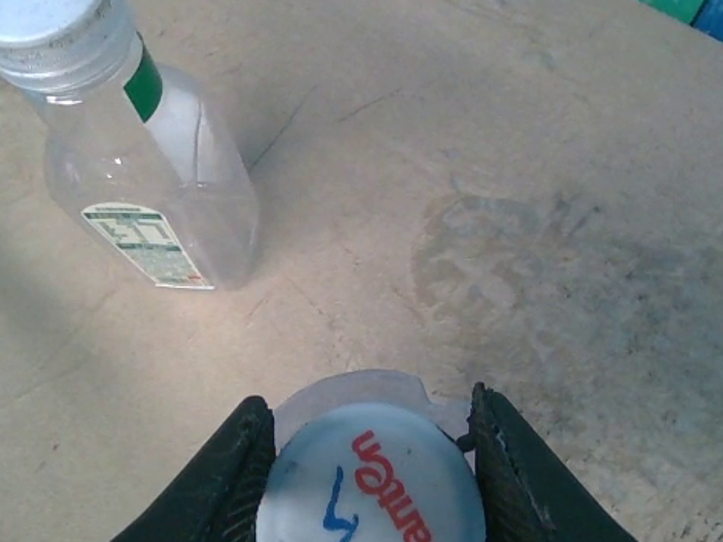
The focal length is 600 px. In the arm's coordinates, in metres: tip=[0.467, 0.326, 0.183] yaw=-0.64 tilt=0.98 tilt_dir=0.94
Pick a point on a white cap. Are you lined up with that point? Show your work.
White cap: at (369, 509)
Going straight down, the gripper lands at: (375, 426)
Gap right in the picture ≈ 0.000 m
Gap up in the picture ≈ -0.013 m
Picture right, in the arm's axes = (cos(yaw), sin(yaw)) = (cos(-0.64), sin(-0.64)) = (0.802, -0.597)
Picture up, in the arm's axes = (-sin(yaw), cos(yaw)) = (0.597, 0.802)
Move = gap right · picture right + gap up · picture up = 0.000 · (0.802, -0.597) + (-0.013) · (0.597, 0.802) = (-0.008, -0.010) m
Target = tip + move = (0.467, 0.326) + (-0.008, -0.010) = (0.459, 0.316) m
Length of the move = √((-0.008)² + (-0.010)²) = 0.013 m
Lined up (within 0.02 m)? 0.013 < 0.02, so yes
